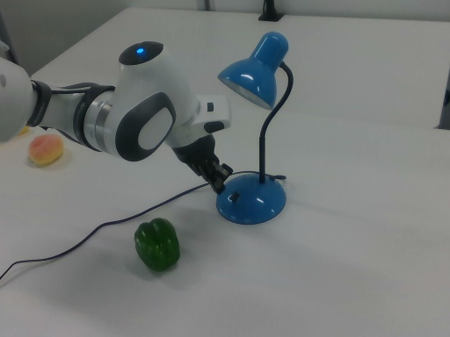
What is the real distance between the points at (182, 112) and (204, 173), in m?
0.17
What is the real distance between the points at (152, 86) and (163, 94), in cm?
2.3
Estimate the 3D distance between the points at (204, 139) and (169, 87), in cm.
13.8
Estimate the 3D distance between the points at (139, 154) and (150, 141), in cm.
2.4
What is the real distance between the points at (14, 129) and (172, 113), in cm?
25.6
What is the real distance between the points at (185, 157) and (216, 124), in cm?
9.3
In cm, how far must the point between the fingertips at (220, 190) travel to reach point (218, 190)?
1.4
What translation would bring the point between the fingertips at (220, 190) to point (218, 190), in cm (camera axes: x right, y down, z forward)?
-0.4, -0.2, -1.5
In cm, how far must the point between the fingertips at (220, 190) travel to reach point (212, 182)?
4.8
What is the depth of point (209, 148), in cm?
91.4
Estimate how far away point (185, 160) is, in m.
0.92
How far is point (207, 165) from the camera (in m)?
0.93
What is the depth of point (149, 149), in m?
0.78
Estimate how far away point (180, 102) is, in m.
0.82
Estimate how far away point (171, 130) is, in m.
0.85
